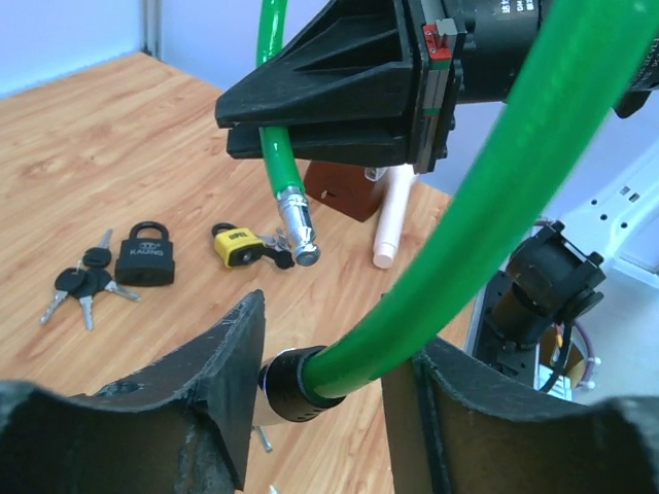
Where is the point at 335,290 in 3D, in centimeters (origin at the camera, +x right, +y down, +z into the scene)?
(0.6, 5.1, 52.2)

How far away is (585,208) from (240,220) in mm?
387

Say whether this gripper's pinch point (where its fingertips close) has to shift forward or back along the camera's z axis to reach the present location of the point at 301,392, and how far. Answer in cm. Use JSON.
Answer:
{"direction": "back", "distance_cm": 4.8}

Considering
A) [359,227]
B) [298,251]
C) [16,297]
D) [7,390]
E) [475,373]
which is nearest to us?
[7,390]

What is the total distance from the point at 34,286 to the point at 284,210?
1.257 feet

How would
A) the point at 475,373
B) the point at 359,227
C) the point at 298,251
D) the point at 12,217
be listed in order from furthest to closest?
the point at 359,227, the point at 12,217, the point at 298,251, the point at 475,373

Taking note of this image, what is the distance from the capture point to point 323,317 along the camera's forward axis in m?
0.488

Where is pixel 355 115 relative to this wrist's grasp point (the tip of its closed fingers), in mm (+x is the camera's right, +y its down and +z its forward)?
(13, -72, 32)

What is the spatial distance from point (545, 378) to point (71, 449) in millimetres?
561

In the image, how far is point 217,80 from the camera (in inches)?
34.25

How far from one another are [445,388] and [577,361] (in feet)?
1.811

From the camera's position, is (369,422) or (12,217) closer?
(369,422)

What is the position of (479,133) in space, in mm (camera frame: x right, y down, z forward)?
(246, -187, 733)

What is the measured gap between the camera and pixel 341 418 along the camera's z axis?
0.409 meters

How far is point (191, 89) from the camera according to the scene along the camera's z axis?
774 millimetres

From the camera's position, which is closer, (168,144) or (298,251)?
(298,251)

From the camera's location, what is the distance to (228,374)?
0.086 m

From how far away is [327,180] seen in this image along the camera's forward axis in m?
0.615

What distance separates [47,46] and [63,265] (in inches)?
17.13

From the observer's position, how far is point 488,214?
53 mm

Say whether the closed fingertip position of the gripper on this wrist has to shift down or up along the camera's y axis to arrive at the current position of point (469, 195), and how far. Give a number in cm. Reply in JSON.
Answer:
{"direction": "up", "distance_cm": 2.5}

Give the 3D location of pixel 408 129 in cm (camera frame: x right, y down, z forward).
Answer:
(3.4, -5.0, 19.1)

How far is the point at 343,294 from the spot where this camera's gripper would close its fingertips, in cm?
37.3

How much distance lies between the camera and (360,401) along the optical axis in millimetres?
425

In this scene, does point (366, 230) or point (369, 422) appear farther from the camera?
point (366, 230)

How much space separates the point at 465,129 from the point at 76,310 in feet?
2.028

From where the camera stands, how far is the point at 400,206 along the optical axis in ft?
2.040
